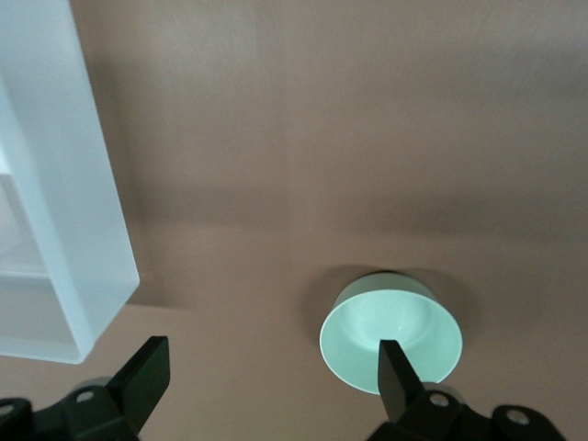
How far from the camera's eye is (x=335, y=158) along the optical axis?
0.292 metres

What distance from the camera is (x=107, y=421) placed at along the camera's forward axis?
3.48 inches

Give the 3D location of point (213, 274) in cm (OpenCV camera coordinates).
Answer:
(-8.5, 5.1, 36.2)

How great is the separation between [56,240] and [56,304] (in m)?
0.141

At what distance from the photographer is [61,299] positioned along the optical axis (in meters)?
0.272

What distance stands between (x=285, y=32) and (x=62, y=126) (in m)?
0.182

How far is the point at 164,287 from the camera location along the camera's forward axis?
379 mm

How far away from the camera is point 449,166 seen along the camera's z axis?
28.0 cm

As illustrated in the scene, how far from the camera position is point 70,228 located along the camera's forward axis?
0.912ft

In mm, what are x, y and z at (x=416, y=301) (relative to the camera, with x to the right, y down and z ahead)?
(112, 72, 332)

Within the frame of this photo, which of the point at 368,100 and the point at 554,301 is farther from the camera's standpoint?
the point at 554,301

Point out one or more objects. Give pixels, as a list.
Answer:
- clear bin [56, 229]

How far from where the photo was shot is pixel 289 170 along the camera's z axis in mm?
302

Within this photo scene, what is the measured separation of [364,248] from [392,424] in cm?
23.9

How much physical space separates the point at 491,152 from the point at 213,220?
0.241 m

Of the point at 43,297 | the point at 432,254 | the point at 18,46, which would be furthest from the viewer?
the point at 43,297

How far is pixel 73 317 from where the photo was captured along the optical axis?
0.282 meters

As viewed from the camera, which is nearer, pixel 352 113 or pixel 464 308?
pixel 352 113
